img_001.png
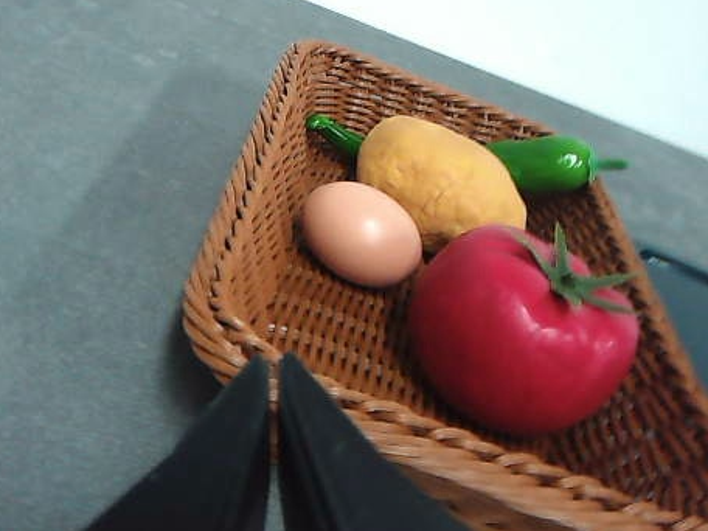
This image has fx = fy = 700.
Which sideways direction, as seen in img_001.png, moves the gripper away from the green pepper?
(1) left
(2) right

(1) left

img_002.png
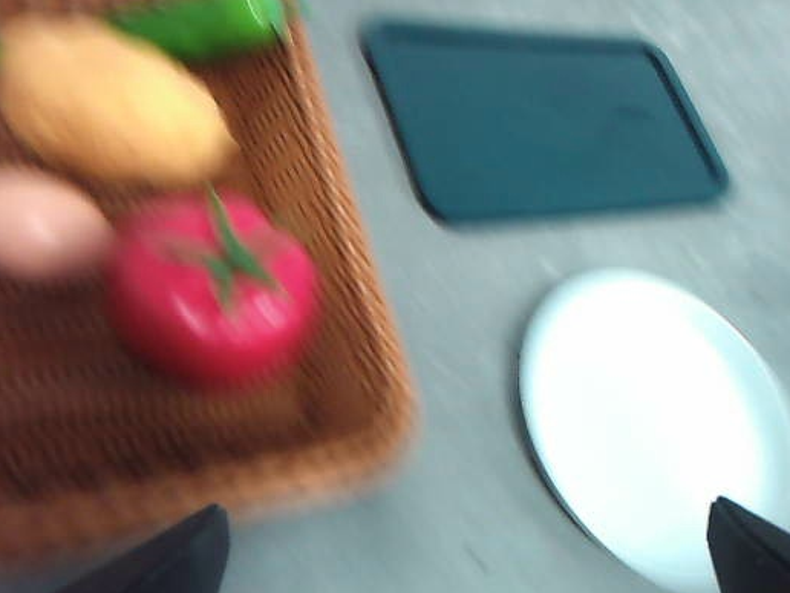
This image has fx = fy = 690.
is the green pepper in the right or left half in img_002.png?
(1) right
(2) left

(2) left

